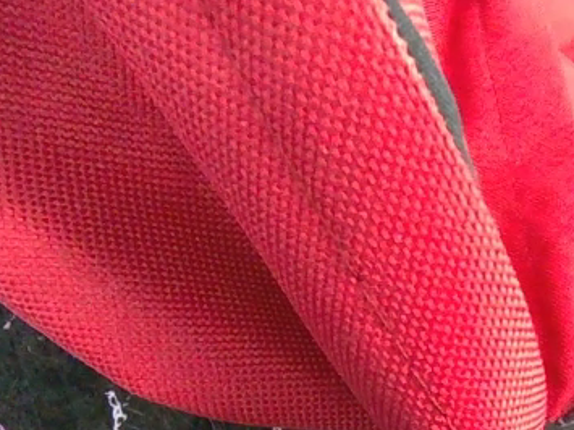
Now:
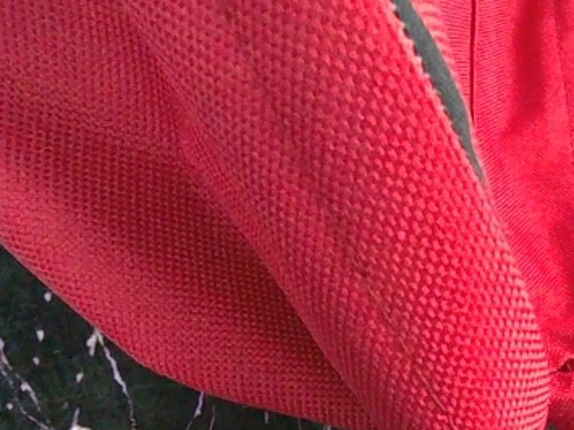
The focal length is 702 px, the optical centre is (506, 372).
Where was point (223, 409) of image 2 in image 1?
out of view
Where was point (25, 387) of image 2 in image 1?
out of view
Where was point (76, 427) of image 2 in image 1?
out of view
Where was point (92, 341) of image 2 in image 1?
out of view
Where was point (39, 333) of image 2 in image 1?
out of view
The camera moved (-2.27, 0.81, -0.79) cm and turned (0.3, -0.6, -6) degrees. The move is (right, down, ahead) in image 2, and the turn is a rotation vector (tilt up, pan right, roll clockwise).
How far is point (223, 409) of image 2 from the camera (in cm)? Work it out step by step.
In image 1: out of view, so can't triangulate
Depth ≈ 22.7 cm
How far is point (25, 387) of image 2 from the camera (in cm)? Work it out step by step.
In image 1: out of view, so can't triangulate
Depth ≈ 18.2 cm
